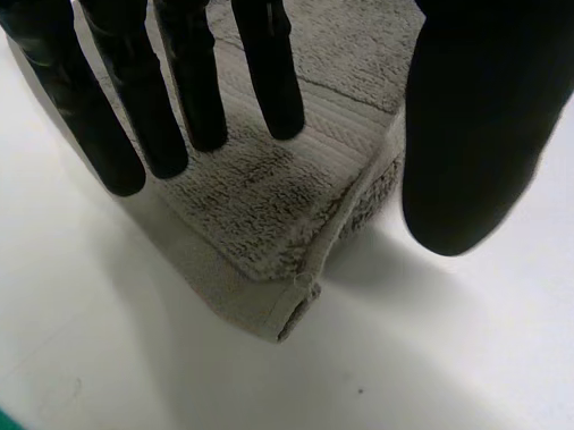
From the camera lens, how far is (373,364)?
124 millimetres

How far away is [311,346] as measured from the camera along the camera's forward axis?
0.430ft

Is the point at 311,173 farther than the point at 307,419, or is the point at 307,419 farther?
the point at 311,173

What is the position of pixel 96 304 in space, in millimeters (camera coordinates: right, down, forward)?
(-72, 34, 163)

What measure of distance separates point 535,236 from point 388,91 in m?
0.087

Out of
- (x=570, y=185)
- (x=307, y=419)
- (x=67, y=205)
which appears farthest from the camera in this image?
(x=67, y=205)

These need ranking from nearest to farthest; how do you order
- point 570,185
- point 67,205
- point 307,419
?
point 307,419
point 570,185
point 67,205

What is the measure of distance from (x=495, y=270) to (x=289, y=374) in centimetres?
6.8

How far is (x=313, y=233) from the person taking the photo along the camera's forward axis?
156 mm

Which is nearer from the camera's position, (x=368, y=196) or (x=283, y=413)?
(x=283, y=413)

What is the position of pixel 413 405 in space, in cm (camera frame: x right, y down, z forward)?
(3.2, 4.9, 11.5)

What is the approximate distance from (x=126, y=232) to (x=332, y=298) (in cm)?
9.5

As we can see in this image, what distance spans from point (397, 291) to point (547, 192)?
0.060 metres

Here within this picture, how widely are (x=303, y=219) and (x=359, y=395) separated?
0.064 meters

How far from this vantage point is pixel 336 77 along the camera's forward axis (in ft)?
0.679

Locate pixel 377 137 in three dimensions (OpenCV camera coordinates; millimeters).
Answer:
(35, -30, 179)

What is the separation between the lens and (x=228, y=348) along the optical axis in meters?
0.137

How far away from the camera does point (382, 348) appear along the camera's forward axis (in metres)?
0.126

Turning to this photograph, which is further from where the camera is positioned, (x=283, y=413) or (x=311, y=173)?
(x=311, y=173)

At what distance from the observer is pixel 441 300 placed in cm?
13.1

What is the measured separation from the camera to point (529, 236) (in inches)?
5.47

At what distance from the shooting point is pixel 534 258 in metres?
0.134

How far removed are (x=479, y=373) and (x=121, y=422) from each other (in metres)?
0.103
